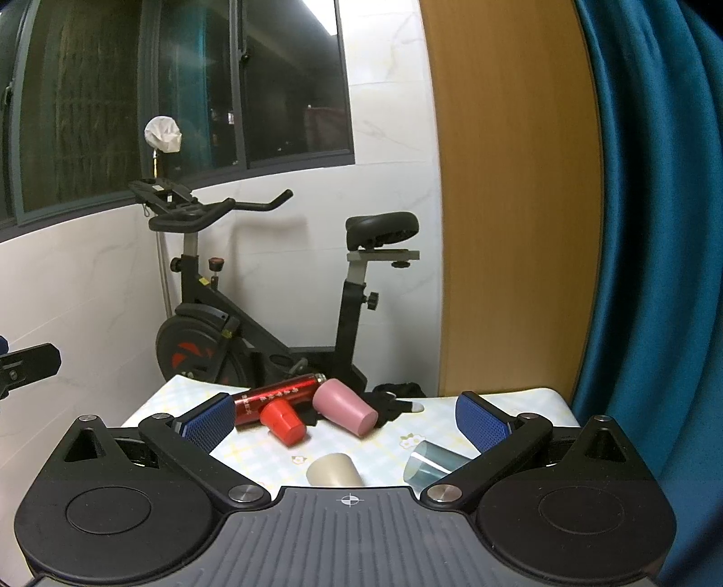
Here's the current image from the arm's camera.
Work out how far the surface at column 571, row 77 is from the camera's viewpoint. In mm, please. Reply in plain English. From the lens, the surface at column 571, row 77 is about 392 millimetres away.
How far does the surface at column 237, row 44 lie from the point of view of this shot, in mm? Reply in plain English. Seen from the camera, the surface at column 237, row 44 lies at a depth of 1071 millimetres.
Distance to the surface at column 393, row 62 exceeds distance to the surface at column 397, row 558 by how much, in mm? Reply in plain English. The range offset of the surface at column 393, row 62 beyond the surface at column 397, row 558 is 894 millimetres.
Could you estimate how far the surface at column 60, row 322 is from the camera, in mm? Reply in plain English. The surface at column 60, row 322 appears at a camera distance of 835 millimetres.
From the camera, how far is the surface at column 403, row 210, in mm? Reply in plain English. The camera's distance to the surface at column 403, row 210 comes out to 1135 millimetres.
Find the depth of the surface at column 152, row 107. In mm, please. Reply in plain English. The camera sees the surface at column 152, row 107 at a depth of 1247 millimetres.
